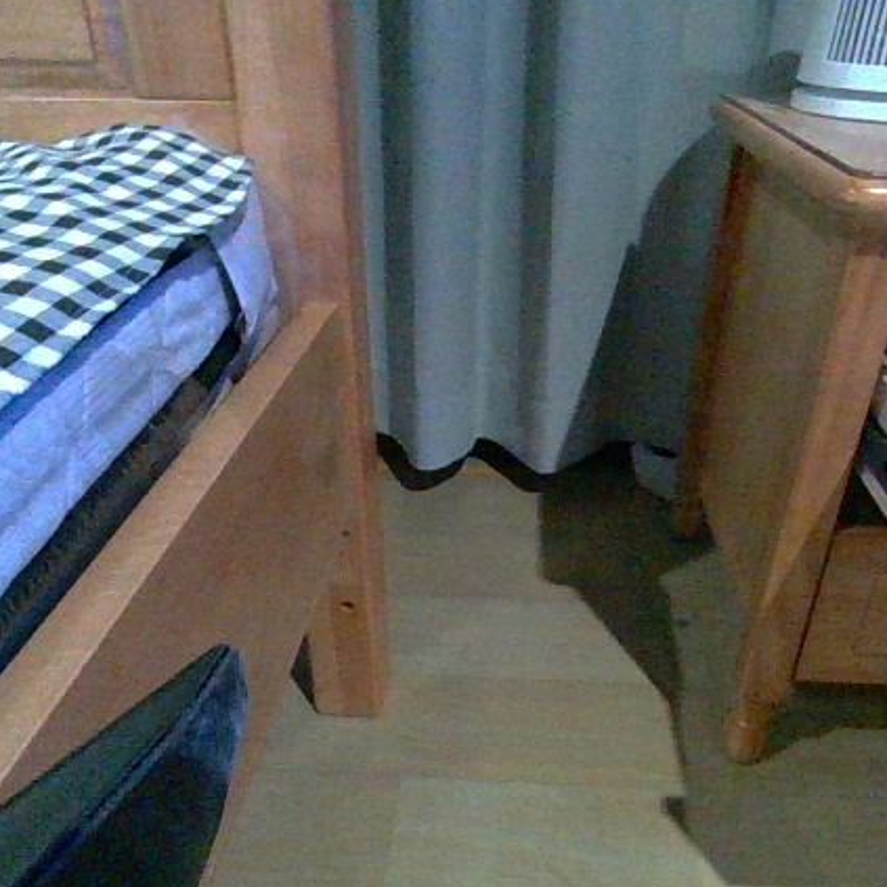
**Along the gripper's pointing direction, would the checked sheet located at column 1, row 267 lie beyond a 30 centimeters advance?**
no

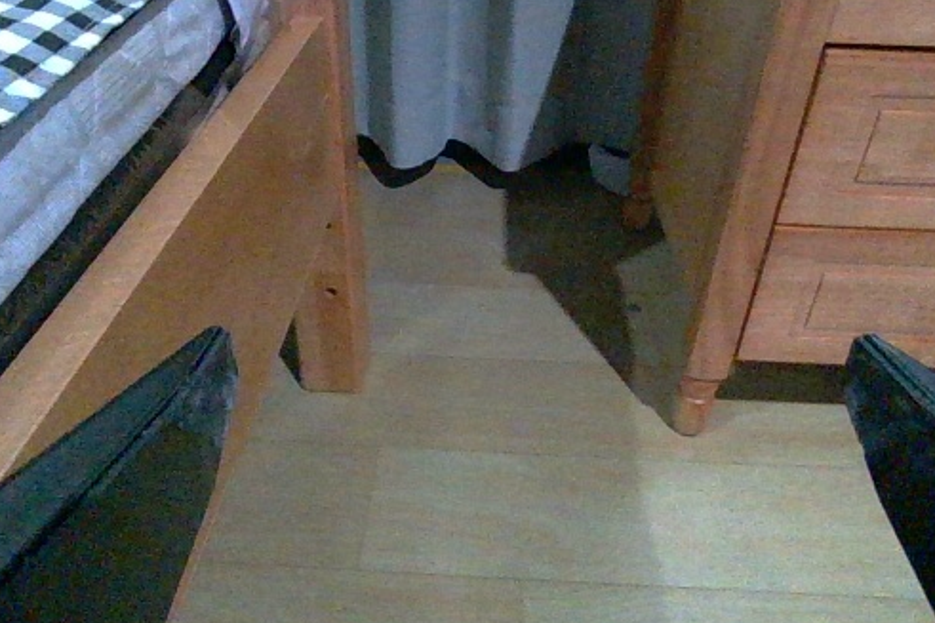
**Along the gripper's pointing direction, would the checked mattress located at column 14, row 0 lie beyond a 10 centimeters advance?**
yes

